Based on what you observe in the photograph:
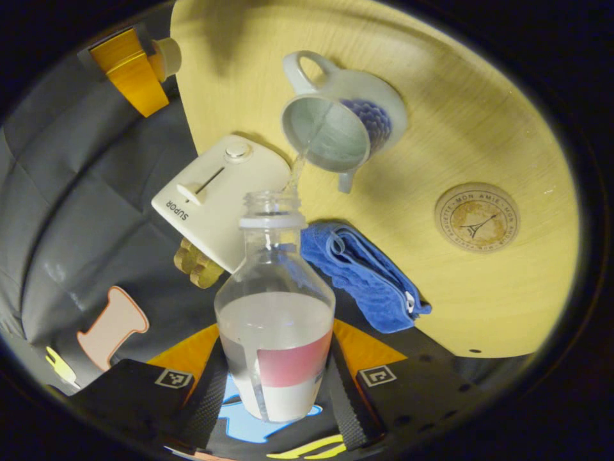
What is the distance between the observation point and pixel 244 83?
17.1cm

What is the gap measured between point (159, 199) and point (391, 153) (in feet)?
0.989

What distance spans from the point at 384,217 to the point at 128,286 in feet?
1.831

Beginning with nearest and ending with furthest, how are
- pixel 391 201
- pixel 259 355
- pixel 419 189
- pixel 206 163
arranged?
pixel 259 355, pixel 419 189, pixel 391 201, pixel 206 163

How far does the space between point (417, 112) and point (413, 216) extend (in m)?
0.132

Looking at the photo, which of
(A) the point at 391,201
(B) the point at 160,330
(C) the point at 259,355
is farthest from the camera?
(B) the point at 160,330

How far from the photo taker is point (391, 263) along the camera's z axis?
31.2 cm

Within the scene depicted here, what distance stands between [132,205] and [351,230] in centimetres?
52.4

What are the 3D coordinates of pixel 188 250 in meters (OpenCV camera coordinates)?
(-0.200, 0.039, 0.303)

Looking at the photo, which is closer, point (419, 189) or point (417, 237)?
point (419, 189)

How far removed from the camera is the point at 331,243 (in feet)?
1.020

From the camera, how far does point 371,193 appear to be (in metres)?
0.226

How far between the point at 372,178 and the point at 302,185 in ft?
0.378

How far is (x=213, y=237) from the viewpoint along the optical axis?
258mm

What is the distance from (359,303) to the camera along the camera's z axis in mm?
466

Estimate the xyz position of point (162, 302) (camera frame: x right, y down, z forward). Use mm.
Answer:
(-336, 197, 366)

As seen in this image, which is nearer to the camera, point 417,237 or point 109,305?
point 417,237

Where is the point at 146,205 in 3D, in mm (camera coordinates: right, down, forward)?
(-400, -76, 397)

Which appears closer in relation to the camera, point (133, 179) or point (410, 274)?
point (410, 274)

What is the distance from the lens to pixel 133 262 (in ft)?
1.160

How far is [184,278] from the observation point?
1.319 feet

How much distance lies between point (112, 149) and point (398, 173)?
2.232 feet

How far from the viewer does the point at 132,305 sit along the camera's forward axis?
0.331m
